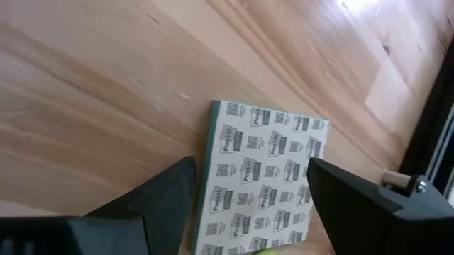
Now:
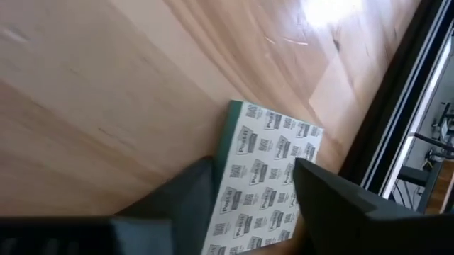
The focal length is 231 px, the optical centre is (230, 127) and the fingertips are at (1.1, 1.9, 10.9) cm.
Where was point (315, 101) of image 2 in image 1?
[371, 102]
